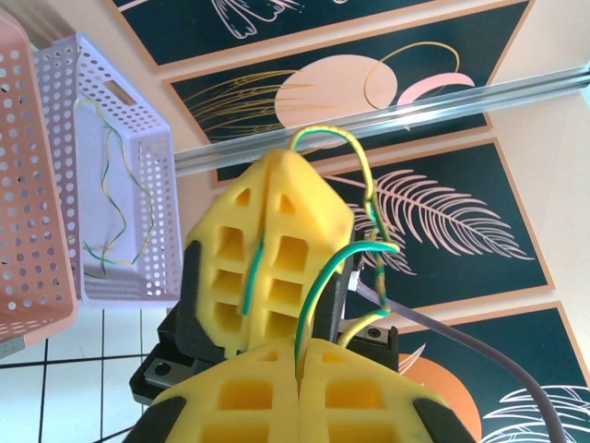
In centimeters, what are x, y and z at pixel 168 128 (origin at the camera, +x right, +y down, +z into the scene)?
(-23.0, -17.4, 66.9)

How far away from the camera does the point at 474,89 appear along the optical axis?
77.8 centimetres

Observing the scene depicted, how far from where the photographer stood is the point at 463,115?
2.606 ft

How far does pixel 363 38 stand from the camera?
1.979 ft

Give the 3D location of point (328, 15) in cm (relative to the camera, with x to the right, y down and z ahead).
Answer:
(5.4, -31.6, 55.0)

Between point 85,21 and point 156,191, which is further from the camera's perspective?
point 156,191

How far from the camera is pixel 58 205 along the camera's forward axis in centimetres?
35.0

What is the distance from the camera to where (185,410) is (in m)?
0.061

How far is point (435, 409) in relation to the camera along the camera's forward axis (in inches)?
2.38

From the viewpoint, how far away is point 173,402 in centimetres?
6.3

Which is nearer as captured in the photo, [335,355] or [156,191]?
[335,355]

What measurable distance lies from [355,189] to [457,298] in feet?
0.976

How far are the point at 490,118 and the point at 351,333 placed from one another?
793 millimetres

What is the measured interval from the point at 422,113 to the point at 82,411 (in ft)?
2.626

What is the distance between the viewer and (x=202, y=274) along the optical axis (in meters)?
0.117

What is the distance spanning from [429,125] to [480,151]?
122 mm

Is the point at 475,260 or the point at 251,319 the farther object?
the point at 475,260

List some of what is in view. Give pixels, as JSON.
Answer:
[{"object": "loose cable", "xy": [112, 167]}, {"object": "green-yellow cable", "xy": [318, 277]}]
